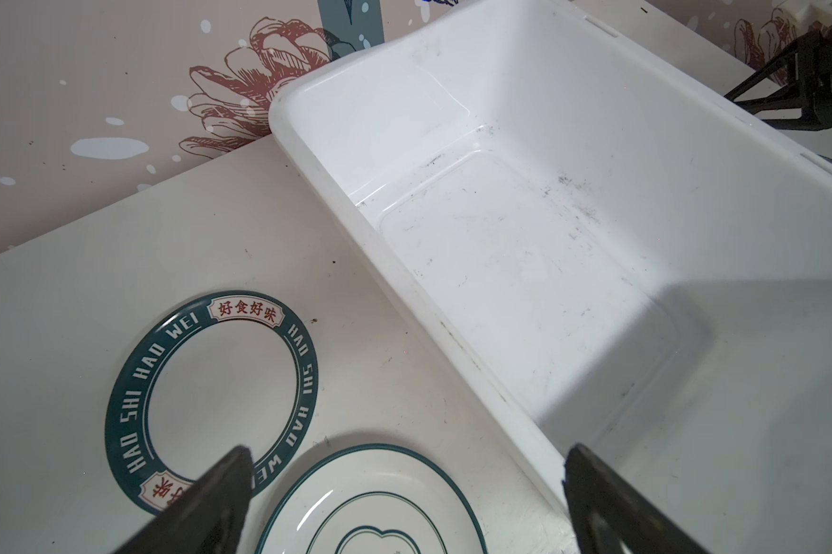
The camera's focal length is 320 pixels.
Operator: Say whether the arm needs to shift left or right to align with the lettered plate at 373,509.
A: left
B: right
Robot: A
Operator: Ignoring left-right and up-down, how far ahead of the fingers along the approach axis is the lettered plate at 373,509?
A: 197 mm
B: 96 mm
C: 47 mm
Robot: B
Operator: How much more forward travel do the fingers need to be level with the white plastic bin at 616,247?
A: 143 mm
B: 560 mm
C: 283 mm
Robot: C
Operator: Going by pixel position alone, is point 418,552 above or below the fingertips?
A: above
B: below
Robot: B
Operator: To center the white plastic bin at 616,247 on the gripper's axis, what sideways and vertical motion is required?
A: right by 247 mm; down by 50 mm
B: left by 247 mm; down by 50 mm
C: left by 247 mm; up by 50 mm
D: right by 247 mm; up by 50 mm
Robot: A
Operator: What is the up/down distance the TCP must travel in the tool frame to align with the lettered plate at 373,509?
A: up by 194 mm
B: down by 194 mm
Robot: B
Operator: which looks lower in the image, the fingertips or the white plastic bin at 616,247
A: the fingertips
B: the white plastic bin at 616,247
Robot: A
